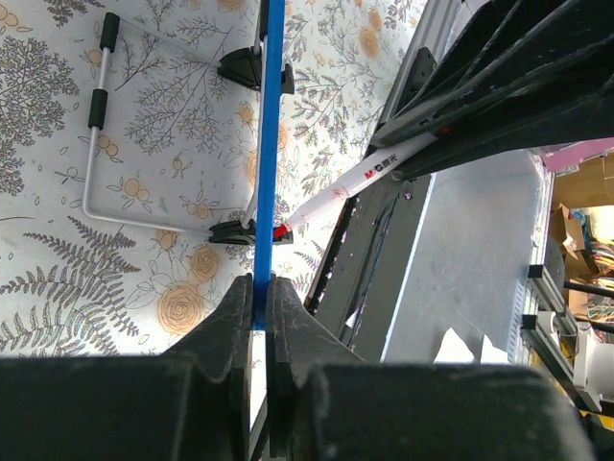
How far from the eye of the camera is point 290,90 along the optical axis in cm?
38.9

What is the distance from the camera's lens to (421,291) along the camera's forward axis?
1.832 ft

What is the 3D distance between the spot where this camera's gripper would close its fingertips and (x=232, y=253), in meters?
0.21

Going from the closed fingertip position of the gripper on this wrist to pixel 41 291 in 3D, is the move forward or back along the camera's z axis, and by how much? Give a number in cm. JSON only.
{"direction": "forward", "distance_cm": 9.3}

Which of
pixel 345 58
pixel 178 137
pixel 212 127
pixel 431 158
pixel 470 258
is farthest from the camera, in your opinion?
pixel 470 258

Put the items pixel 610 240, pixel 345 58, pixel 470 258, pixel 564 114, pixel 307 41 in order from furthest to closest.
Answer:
pixel 610 240
pixel 470 258
pixel 345 58
pixel 307 41
pixel 564 114

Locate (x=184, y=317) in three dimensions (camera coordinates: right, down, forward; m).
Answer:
(-0.095, 0.067, 0.310)

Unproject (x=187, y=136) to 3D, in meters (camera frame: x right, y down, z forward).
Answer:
(-0.097, -0.076, 0.327)

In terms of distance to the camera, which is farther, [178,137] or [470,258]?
[470,258]

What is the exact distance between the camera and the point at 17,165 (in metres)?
0.24

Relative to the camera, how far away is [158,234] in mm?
302

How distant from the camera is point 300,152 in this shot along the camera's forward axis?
0.42 meters

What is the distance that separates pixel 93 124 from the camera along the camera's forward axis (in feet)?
0.89

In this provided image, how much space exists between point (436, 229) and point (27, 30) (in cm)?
51.9

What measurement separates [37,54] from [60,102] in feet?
0.11

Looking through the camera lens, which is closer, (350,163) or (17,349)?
(17,349)

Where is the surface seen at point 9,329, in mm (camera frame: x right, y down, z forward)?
(-177, 59, 227)

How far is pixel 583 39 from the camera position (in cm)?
13.0

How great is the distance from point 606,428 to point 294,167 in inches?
44.56

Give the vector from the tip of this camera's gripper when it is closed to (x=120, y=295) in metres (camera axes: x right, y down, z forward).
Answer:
(-0.115, 0.025, 0.129)

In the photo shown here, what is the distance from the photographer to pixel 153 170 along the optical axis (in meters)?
0.30

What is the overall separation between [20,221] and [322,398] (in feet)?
0.89

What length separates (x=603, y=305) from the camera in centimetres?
271.1

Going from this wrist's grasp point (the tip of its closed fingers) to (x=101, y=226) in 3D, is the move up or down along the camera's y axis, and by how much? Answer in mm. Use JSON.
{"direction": "up", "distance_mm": 23}

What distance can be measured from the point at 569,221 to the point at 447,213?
2843 millimetres

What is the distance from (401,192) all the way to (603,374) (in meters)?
0.74

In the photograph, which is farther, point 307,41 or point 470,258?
point 470,258
